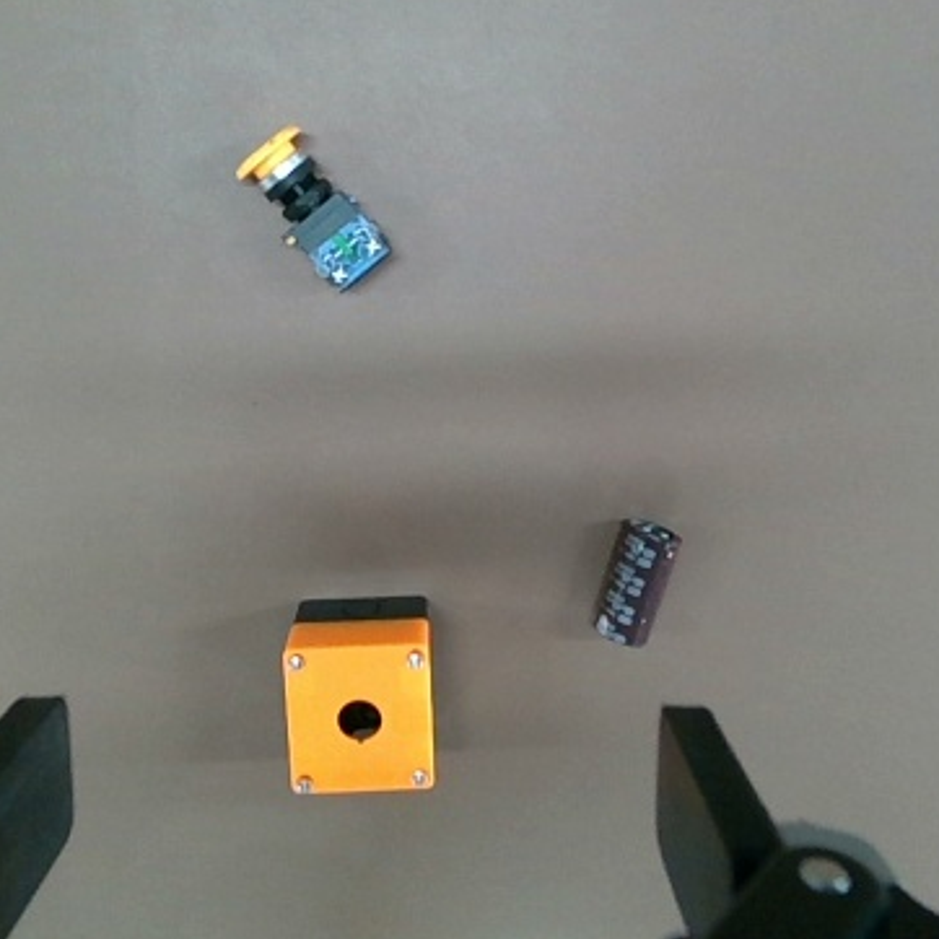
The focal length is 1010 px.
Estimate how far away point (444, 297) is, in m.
0.52
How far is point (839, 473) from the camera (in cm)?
54.3
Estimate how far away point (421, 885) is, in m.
0.58
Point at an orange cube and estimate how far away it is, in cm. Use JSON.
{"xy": [359, 706], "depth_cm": 51.0}
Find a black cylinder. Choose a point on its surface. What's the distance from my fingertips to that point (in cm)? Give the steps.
Where the fingertips would meet: at (373, 730), depth ≈ 16.4 cm
Black cylinder: at (639, 579), depth ≈ 52.6 cm
Forward = object depth - fingertip depth = 52.6 - 16.4 = 36.2 cm
Right of the fingertips ≈ 11.5 cm
Down from the fingertips ≈ 5.3 cm
Total distance = √(forward² + right² + down²) = √(36.2² + 11.5² + 5.3²) = 38.4 cm
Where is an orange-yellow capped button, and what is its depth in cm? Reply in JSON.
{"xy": [309, 211], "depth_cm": 48.9}
